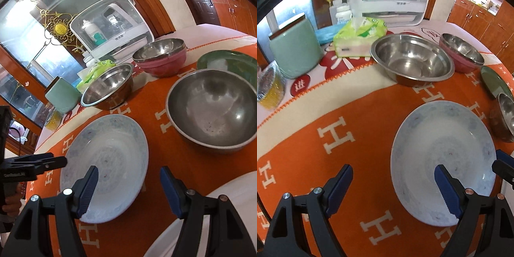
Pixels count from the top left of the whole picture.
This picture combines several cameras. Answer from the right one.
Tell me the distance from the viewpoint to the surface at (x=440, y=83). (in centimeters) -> 21.7 cm.
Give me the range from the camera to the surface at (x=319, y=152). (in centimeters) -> 15.7 cm.
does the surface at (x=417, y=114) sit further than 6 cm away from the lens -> Yes.
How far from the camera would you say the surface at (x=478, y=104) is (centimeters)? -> 20.9 cm.
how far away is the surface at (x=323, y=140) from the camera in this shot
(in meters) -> 0.164 m.
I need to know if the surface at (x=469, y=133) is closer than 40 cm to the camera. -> Yes.
